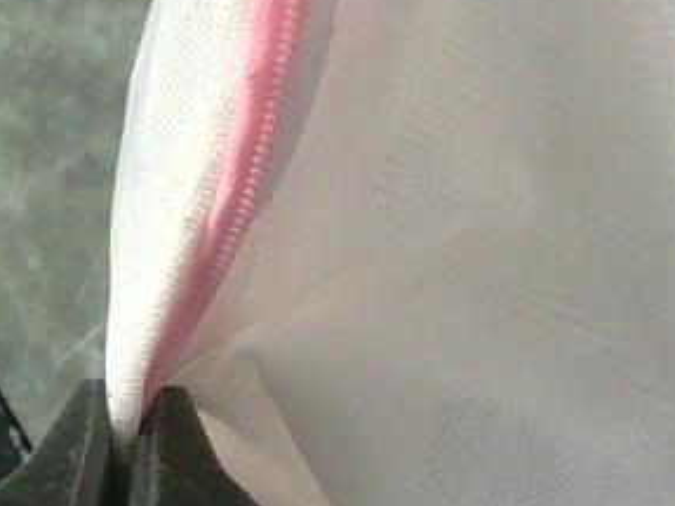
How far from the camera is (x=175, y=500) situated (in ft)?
0.312

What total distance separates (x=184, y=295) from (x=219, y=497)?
0.083ft

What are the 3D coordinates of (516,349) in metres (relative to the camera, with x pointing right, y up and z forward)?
(0.029, -0.016, 0.179)

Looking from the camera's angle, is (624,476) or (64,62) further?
(64,62)

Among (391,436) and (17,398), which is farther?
(17,398)

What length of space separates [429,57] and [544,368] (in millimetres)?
56

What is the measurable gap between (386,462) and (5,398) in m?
0.258

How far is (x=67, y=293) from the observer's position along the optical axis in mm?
358

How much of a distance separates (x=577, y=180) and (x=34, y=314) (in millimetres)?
252

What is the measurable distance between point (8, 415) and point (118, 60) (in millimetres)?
144

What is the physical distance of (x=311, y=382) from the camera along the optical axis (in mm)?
164

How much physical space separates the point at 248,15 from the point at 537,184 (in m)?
0.084

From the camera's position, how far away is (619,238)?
176mm

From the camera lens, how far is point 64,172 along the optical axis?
371 millimetres

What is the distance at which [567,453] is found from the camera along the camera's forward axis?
178 millimetres

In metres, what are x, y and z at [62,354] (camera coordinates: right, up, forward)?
(-0.099, -0.036, 0.354)

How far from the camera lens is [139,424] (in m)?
0.118

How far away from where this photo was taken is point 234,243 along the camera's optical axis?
0.112 metres

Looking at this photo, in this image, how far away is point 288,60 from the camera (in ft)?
0.358

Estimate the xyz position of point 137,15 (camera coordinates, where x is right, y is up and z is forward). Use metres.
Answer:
(-0.069, 0.081, 0.343)
